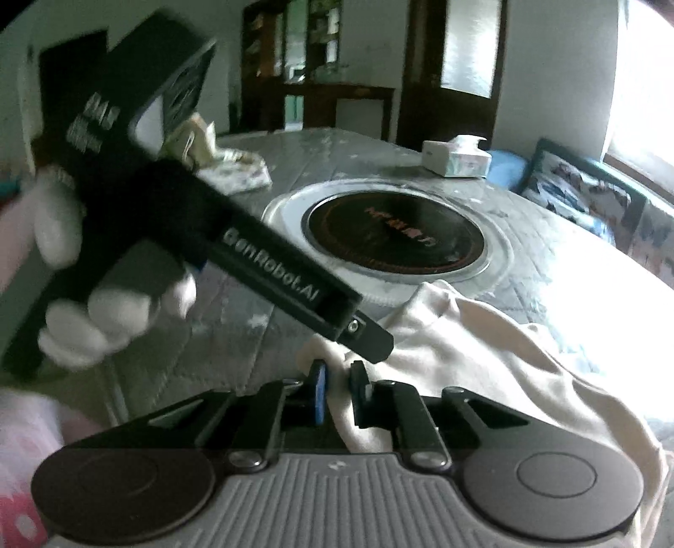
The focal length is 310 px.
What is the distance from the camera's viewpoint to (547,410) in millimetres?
159

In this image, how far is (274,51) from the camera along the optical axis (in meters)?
3.222

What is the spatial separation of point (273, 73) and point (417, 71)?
234.6 cm

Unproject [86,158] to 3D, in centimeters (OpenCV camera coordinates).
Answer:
(-8.8, -4.6, 7.6)

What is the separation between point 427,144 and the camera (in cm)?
56.3

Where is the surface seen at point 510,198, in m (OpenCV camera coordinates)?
(0.331, -0.176, 0.511)

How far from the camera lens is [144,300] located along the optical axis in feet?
0.378

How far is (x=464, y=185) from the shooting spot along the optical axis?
53.0cm

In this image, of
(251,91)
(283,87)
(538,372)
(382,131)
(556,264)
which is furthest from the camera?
(251,91)

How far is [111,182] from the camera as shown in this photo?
0.274 ft

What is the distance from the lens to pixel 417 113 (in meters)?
2.289

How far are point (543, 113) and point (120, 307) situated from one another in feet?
7.187

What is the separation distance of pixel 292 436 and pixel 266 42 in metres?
4.624

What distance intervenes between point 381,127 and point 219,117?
2.415m

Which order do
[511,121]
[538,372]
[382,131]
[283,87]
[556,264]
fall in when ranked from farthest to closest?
1. [283,87]
2. [382,131]
3. [511,121]
4. [556,264]
5. [538,372]

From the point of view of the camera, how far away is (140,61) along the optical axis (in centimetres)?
7.3

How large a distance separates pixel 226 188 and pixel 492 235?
39.2 cm

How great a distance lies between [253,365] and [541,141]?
204.7cm

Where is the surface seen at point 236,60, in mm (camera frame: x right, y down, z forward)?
(-1346, -3128, 3245)

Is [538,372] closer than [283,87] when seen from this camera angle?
Yes

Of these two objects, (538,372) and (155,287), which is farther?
(538,372)

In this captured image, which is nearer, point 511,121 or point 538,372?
point 538,372

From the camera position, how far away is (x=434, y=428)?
6.6cm
